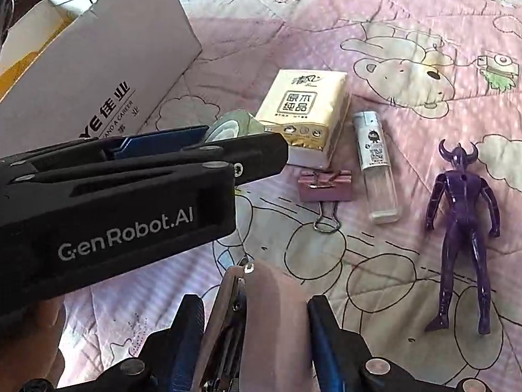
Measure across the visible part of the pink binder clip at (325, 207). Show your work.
True size ~ 3.8 cm
Edges: (324, 171), (326, 233)
Size in pixels = sqrt((326 - 324)**2 + (233 - 171)**2) = 62 px
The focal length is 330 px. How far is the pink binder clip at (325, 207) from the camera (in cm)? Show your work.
Distance from the camera = focal length * true size / size in pixels = 330 * 3.8 / 62 = 20.2 cm
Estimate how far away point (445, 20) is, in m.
0.248
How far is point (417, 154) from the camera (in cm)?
19.5
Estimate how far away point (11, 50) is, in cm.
29.6
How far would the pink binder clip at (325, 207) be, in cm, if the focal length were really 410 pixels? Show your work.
Distance from the camera = focal length * true size / size in pixels = 410 * 3.8 / 62 = 25.1 cm
